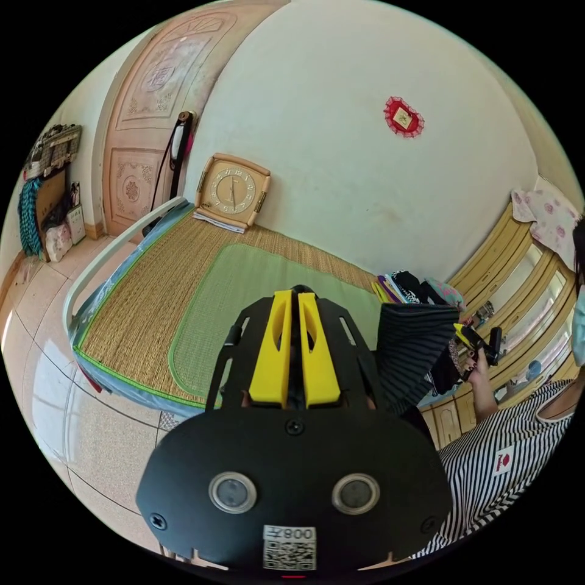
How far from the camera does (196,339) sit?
0.550m

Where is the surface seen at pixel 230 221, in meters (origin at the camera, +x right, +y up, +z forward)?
(-0.439, 0.524, 1.075)

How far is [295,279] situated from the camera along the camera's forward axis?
102.9 cm

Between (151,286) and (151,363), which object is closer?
(151,363)

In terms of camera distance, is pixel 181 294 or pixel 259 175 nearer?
pixel 181 294

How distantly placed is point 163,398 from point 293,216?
1.311 meters

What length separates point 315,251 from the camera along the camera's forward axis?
1380 mm

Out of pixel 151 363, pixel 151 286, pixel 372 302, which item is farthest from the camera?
pixel 372 302

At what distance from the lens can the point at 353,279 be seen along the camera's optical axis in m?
1.387

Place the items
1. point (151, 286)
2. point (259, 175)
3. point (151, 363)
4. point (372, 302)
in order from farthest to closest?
point (372, 302) → point (259, 175) → point (151, 286) → point (151, 363)

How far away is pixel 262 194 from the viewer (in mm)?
1003

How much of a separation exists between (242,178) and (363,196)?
2.892 ft

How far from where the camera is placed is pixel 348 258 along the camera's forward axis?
4.965 ft

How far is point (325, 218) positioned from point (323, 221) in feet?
0.094

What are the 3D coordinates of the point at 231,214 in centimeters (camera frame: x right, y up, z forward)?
(-44.1, 58.2, 107.5)

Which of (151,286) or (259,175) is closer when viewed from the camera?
(151,286)

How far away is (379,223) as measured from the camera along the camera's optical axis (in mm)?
1258

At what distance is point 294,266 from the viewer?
1117mm

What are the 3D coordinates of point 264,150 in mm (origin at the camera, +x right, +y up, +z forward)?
(-192, 944, 852)

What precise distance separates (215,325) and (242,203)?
2.868ft

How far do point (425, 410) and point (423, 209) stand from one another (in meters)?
2.181

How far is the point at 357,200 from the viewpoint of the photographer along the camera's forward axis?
1.130 metres

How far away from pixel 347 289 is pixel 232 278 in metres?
0.812
